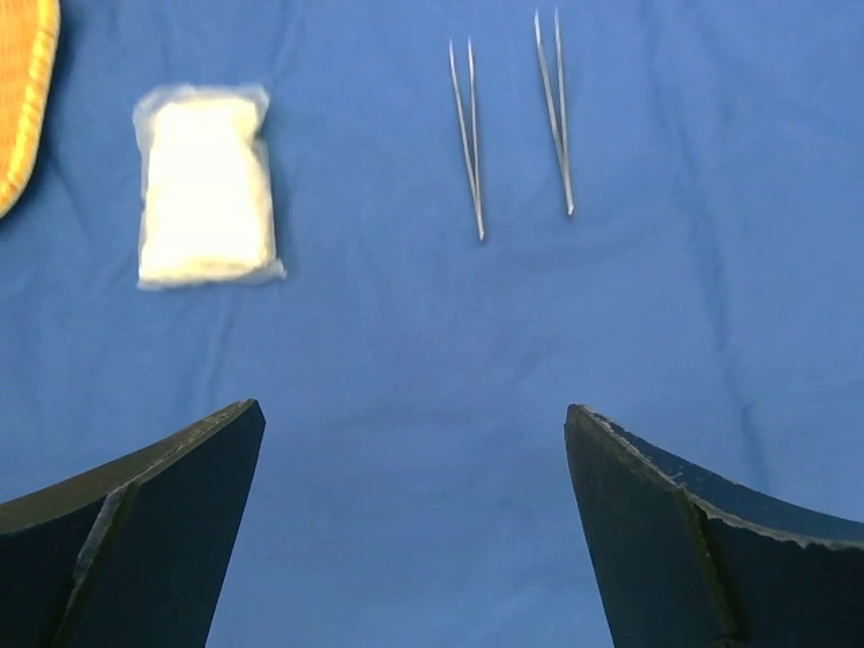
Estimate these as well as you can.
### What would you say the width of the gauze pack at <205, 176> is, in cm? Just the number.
7.8

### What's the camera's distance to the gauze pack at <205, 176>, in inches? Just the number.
11.6

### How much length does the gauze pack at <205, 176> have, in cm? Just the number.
11.7

